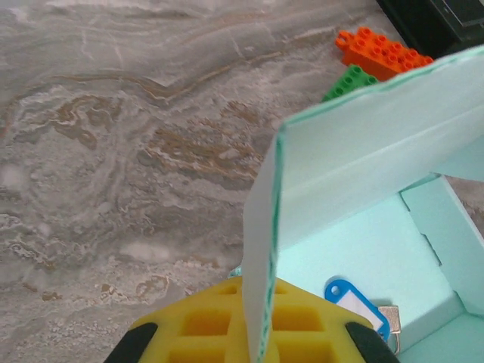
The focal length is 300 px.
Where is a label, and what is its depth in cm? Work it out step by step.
Pixel: (355, 296)
Edges: (327, 283), (390, 328)
Size in pixels = √((390 − 327)² + (328 − 283)²) = 77 px
Actual size ≈ 4.9 cm
Depth = focal length × actual size ÷ size in pixels = 300 × 4.9 ÷ 77 = 19.1 cm
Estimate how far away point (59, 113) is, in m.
0.235
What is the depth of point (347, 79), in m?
0.258
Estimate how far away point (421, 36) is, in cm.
30.1
